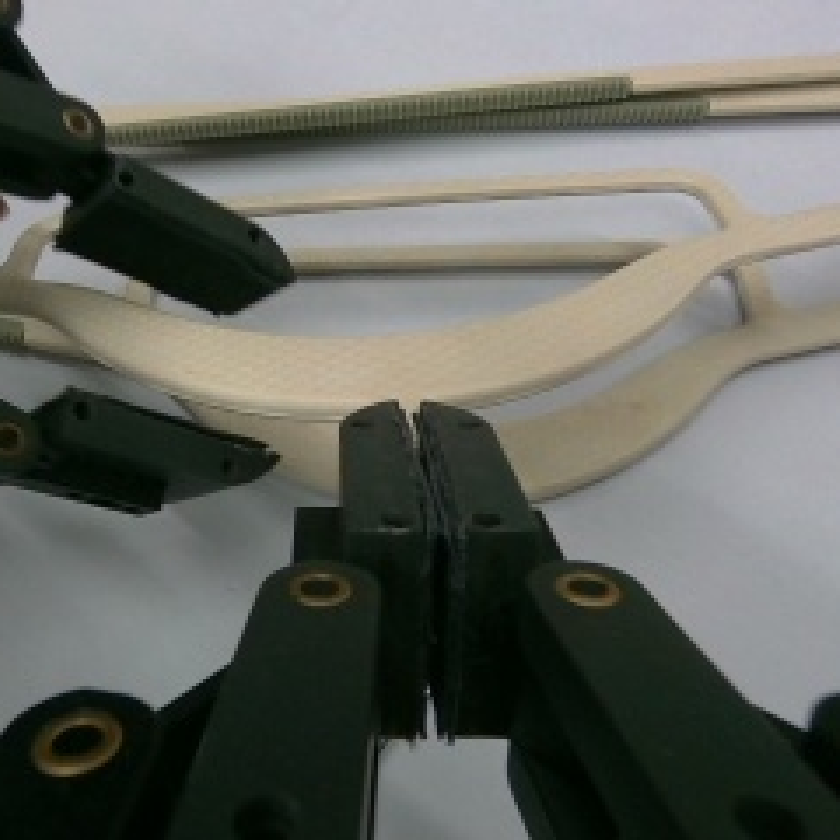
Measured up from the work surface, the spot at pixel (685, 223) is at 0.000 m.
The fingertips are 0.047 m off the work surface.
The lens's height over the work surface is 0.148 m.
